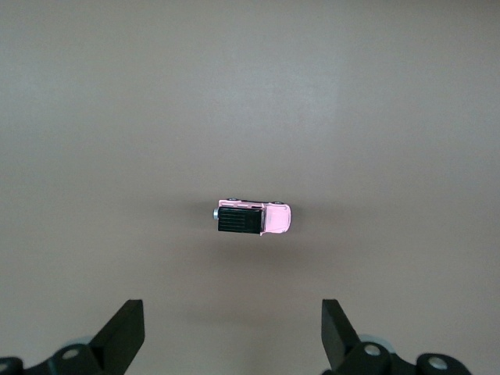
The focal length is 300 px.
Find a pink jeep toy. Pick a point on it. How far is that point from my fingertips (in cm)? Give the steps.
Where the fingertips would meet: at (233, 305), depth: about 16.4 cm
Pink jeep toy: at (242, 216), depth: about 49.4 cm
Forward = object depth - fingertip depth = 49.4 - 16.4 = 33.0 cm
Right of the fingertips: about -0.6 cm
Down from the fingertips: about -2.0 cm
Distance = sqrt(forward^2 + right^2 + down^2) = sqrt(33.0^2 + (-0.6)^2 + (-2.0)^2) = 33.1 cm
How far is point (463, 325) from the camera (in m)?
0.557
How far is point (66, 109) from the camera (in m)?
0.541
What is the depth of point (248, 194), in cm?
54.5
